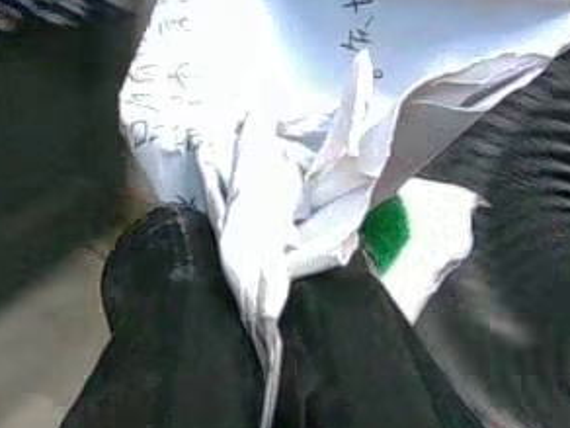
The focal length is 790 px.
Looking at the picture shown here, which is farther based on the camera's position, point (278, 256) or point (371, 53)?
point (371, 53)

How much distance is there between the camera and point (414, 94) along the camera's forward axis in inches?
3.66

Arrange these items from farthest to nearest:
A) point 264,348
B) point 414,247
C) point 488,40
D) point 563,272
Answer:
point 563,272
point 414,247
point 488,40
point 264,348

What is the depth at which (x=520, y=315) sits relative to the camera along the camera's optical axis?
1.452ft

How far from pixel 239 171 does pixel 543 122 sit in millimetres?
354

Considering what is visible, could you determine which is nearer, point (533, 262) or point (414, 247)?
point (414, 247)

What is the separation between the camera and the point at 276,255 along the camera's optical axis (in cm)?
7.3

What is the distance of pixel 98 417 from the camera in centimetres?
6.1

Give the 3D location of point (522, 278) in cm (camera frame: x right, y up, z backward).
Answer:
(12.3, -3.4, -43.6)

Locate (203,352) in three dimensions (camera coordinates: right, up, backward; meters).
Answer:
(-0.007, -0.011, -0.064)

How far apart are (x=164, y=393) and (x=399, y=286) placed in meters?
0.054

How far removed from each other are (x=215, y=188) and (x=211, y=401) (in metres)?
0.030

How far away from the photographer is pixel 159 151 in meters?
0.097

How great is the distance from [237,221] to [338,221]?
0.44 inches

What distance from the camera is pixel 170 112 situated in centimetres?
10.0

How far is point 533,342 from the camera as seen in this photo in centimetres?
44.4

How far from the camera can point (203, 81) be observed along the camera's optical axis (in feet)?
0.338

